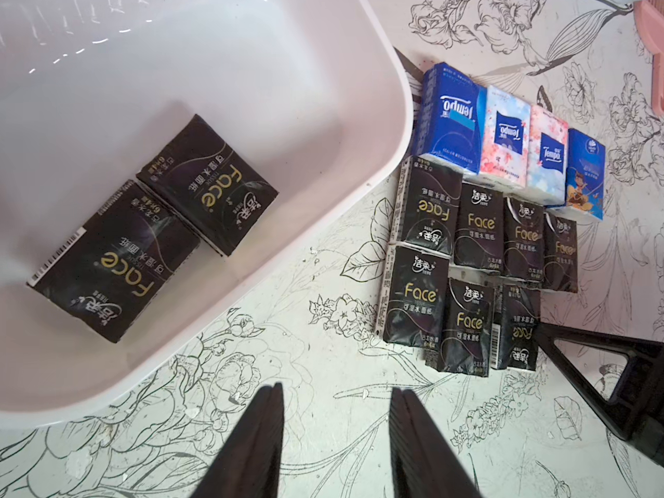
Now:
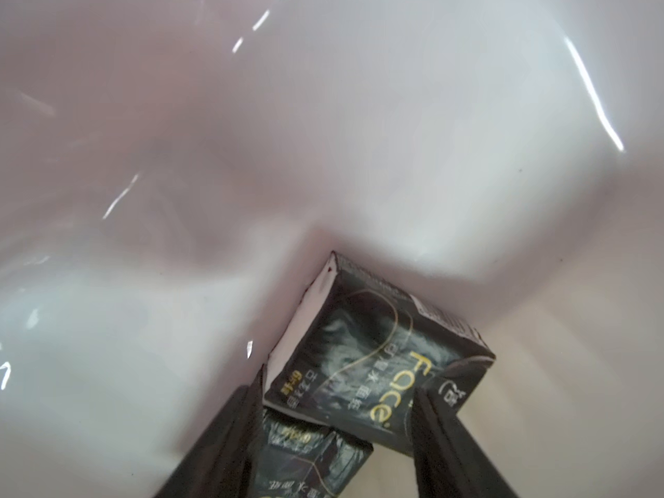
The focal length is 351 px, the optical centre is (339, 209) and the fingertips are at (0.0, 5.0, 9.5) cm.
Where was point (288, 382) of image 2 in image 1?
[155, 164]
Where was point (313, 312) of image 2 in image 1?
[176, 131]
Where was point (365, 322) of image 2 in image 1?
[207, 138]
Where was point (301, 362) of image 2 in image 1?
[166, 153]
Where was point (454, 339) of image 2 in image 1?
[255, 174]
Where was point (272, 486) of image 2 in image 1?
[122, 243]
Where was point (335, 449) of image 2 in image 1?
[174, 228]
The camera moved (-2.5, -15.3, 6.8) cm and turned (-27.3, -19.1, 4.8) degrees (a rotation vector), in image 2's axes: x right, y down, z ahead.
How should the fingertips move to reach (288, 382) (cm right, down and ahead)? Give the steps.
In image 1: (155, 164)
Lens distortion: small
Without the rotation = (155, 164) rotated by (27.3, 19.1, -4.8) degrees = (258, -3)
Shift in y = -3 - 382 = -385 px
Pixels from centre = -3 - 209 = -212 px
Depth = (focal length * move down - pixels from centre * move ahead) / shift = (351 * (-15.3) - (-212) * 6.8) / (-385) = (-5370.3 - (-1441.6)) / (-385) = -3928.7 / (-385) = 10.2 cm
Right of the camera: about -1.5 cm
Down from the camera: about 4.7 cm
From the fingertips = (right, down, depth) - fingertips = (-1.5, 4.7, 10.2) - (0.0, 5.0, 9.5) = (-1.5, -0.3, 0.7) cm
Between the fingers? maybe
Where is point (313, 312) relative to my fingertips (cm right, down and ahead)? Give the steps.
In image 1: (176, 131)
Lens distortion: small
Without the rotation = (176, 131) rotated by (27.3, 19.1, -4.8) degrees = (269, -50)
Shift in y = -50 - 312 = -362 px
Pixels from centre = -50 - 209 = -259 px
Depth = (focal length * move down - pixels from centre * move ahead) / shift = (351 * (-15.3) - (-259) * 6.8) / (-362) = (-5370.3 - (-1761.2)) / (-362) = -3609.1 / (-362) = 10.0 cm
Right of the camera: about -0.7 cm
Down from the camera: about 2.7 cm
From the fingertips = (right, down, depth) - fingertips = (-0.7, 2.7, 10.0) - (0.0, 5.0, 9.5) = (-0.7, -2.3, 0.5) cm
Between the fingers? no
